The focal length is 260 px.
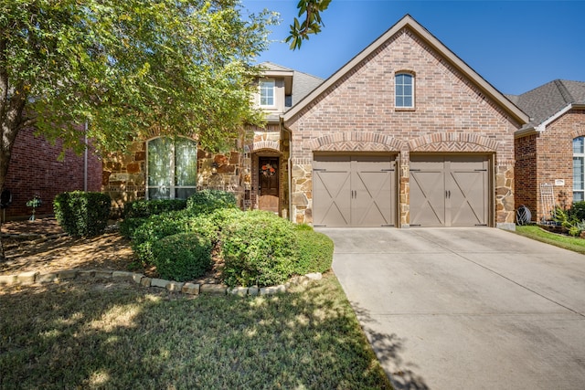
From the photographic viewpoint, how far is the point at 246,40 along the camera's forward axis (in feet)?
22.6

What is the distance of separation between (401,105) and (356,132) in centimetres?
193

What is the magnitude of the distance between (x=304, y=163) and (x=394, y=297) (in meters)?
5.60

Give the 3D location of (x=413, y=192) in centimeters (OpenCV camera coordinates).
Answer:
(416, -9, 890)

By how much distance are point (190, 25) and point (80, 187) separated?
1291cm

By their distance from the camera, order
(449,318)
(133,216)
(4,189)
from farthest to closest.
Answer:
(4,189)
(133,216)
(449,318)

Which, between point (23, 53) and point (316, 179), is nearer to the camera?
point (23, 53)

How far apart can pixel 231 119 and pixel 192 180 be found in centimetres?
373

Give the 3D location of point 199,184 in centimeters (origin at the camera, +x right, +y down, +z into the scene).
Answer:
(-328, -39, 914)

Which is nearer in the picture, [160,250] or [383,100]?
[160,250]

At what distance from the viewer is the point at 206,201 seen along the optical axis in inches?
278

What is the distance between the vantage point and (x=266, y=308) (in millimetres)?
3449

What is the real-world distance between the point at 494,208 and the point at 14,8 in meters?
12.4

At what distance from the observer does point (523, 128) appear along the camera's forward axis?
425 inches

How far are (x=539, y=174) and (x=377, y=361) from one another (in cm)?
1200

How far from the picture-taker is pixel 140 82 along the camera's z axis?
4590 mm

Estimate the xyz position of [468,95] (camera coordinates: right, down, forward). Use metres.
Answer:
(6.04, -3.42, 8.88)

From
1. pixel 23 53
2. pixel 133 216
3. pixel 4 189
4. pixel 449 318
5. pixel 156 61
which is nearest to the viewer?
pixel 449 318

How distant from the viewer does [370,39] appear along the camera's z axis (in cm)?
889

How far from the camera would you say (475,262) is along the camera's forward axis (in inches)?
214

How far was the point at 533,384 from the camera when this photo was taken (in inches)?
87.2

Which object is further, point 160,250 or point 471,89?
point 471,89

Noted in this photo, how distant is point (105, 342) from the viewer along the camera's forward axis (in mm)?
2680
